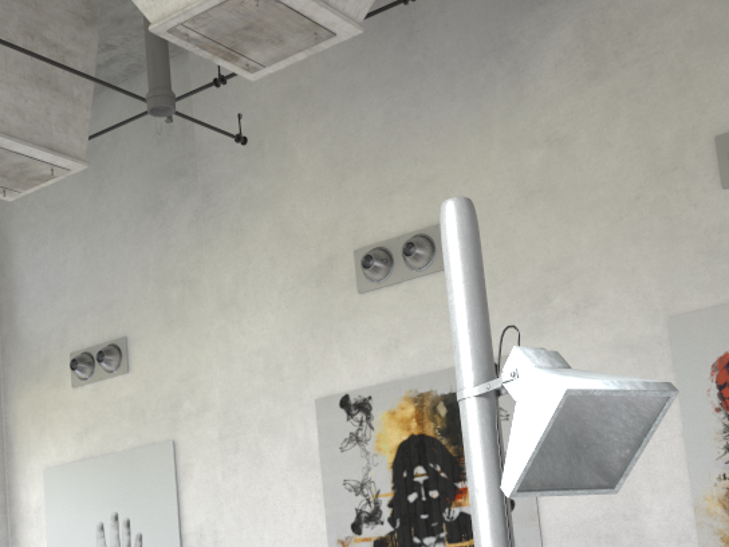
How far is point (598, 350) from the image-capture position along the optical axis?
10.5m

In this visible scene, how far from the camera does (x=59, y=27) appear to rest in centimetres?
1090

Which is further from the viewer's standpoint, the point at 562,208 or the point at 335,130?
the point at 335,130

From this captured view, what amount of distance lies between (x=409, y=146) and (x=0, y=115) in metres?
4.03

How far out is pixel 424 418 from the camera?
11.3 metres

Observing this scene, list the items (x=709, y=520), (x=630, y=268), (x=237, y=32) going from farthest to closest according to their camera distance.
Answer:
(x=630, y=268) → (x=709, y=520) → (x=237, y=32)

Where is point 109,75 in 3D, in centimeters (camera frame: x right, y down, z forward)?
(-322, -245, 1518)

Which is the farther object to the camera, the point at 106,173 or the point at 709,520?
the point at 106,173

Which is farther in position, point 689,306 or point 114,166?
point 114,166

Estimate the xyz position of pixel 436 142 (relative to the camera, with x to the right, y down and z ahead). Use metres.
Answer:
(0.69, -1.25, 11.86)

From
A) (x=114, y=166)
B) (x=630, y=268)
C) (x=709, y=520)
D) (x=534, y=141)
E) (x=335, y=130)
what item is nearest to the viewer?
(x=709, y=520)

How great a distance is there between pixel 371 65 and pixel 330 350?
2940 mm

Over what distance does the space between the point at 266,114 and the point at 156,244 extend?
7.81 ft

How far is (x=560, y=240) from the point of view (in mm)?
10885

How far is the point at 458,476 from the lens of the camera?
36.0 feet

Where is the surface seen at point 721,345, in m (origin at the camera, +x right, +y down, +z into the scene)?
(2.93, 0.60, 9.84)

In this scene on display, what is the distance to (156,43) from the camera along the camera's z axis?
9458mm

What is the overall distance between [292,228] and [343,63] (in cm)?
177

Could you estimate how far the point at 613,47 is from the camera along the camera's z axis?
11.0 metres

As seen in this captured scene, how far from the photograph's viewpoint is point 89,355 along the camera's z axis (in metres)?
14.8

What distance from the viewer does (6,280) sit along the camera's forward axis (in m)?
16.0

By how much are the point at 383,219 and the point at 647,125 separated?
9.06 ft

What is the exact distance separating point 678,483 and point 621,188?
104 inches
